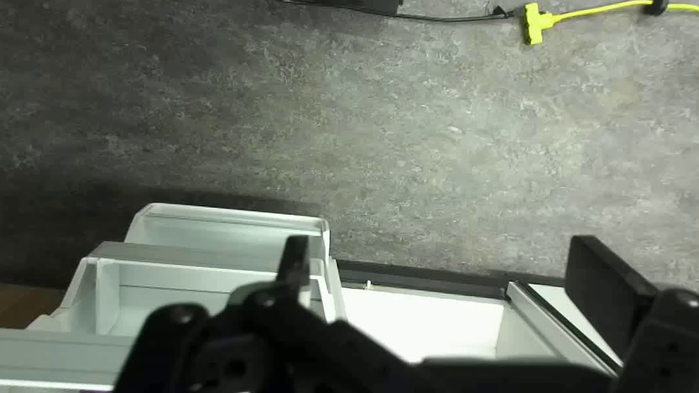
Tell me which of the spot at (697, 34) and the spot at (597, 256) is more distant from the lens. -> The spot at (697, 34)
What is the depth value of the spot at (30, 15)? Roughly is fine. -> 1.2 meters
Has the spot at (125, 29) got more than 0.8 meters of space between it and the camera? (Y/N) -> Y
